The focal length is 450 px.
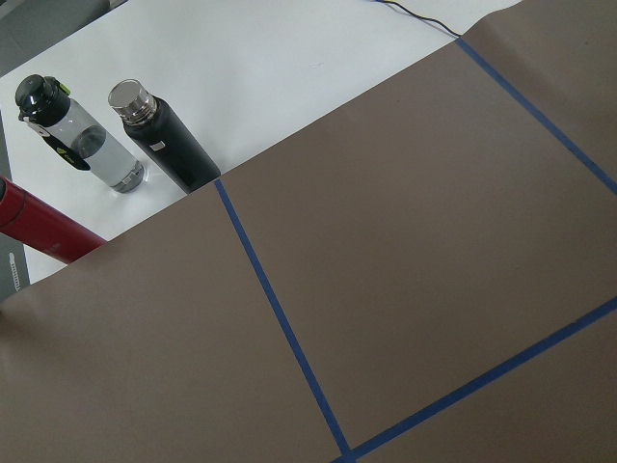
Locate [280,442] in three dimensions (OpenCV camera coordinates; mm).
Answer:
(-31, 222, 479)

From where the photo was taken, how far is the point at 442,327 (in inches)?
19.12

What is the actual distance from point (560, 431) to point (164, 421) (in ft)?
1.371

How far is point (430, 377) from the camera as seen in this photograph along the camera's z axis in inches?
18.44

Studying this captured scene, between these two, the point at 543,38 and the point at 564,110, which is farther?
the point at 543,38

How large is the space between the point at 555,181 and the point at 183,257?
1.553 ft

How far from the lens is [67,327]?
607 millimetres

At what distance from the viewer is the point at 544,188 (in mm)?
521

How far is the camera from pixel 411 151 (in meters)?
0.585

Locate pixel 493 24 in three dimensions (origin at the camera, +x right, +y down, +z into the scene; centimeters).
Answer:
(26.2, -29.8, 63.6)

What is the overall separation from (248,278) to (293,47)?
511mm

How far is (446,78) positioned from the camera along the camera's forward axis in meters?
0.618

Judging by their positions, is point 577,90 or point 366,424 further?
point 577,90

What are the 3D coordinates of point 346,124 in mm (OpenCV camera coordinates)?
(53, -153, 629)

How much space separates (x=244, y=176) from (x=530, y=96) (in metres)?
0.393

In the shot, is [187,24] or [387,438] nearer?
[387,438]

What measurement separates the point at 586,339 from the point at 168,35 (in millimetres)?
952

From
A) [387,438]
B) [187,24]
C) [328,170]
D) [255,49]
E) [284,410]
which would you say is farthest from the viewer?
[187,24]

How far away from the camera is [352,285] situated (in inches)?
20.91

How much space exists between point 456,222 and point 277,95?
17.55 inches

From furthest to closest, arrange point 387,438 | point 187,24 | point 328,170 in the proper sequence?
point 187,24 > point 328,170 > point 387,438

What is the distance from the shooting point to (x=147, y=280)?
1.988ft

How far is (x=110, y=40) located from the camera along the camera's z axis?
3.333ft
